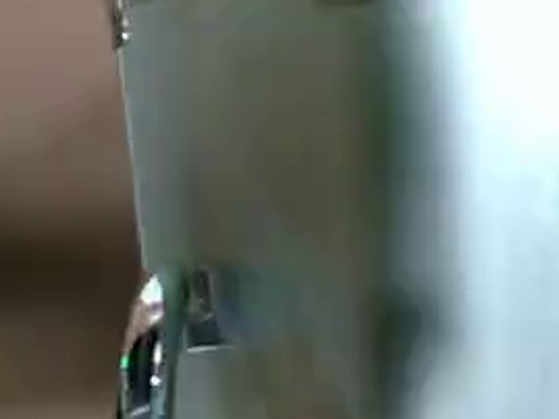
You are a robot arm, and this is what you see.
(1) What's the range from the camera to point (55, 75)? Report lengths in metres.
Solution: Approximately 0.361 metres
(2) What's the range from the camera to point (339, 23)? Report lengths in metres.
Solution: Approximately 0.132 metres
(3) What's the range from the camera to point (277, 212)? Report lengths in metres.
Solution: Approximately 0.155 metres
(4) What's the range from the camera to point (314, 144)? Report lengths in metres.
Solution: Approximately 0.143 metres
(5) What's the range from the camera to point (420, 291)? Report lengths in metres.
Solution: Approximately 0.138 metres
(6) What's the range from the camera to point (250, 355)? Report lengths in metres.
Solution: Approximately 0.165 metres
